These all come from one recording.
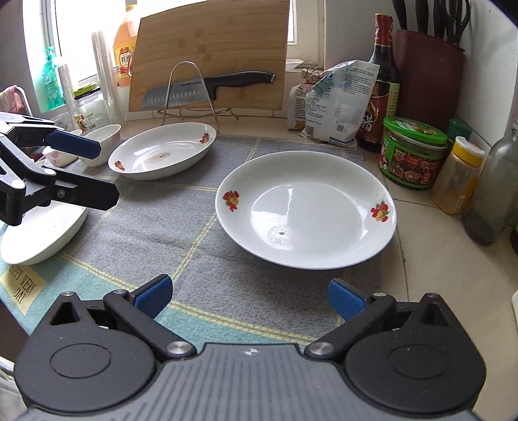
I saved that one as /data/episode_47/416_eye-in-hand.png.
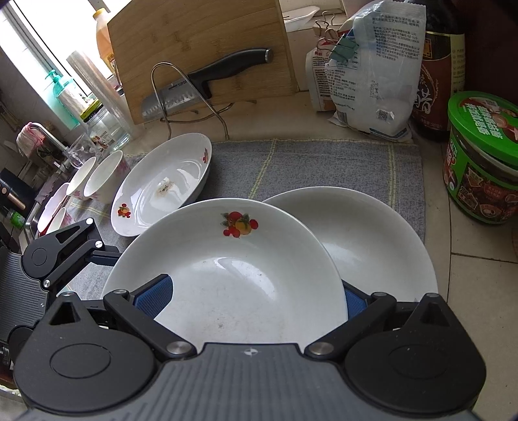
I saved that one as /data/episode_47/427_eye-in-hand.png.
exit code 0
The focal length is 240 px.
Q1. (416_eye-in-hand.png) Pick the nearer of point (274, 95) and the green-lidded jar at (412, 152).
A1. green-lidded jar at (412, 152)

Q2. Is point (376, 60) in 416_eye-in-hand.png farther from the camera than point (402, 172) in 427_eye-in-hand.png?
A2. yep

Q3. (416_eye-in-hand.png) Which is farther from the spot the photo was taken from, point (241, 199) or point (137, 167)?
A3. point (137, 167)

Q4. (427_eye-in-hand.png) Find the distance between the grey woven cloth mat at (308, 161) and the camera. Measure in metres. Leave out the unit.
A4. 0.254

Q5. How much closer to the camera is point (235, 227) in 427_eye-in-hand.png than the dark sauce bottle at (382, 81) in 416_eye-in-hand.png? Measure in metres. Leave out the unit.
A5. 0.113

